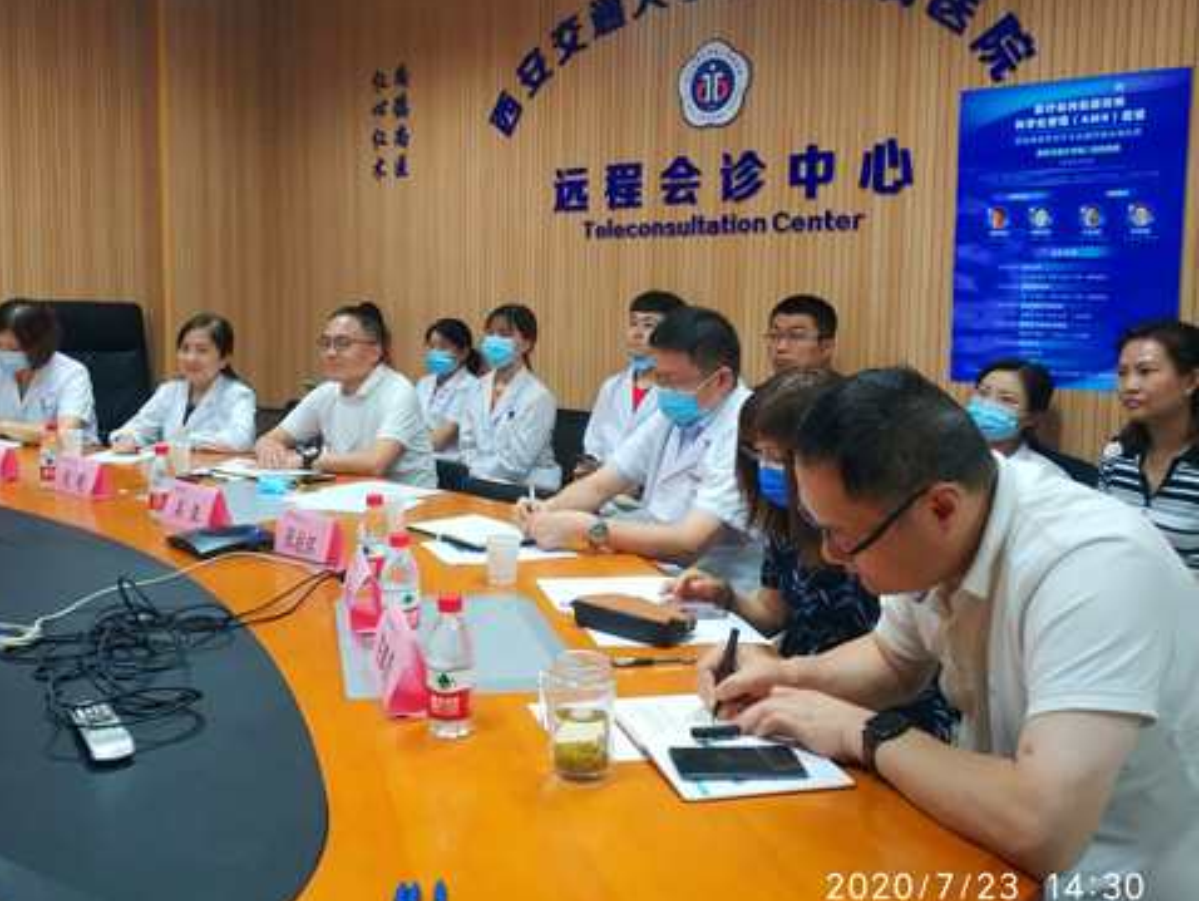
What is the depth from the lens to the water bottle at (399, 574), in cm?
234.0
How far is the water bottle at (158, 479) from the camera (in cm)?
352.0
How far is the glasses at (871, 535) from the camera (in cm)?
157.0
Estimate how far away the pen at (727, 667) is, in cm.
192.0
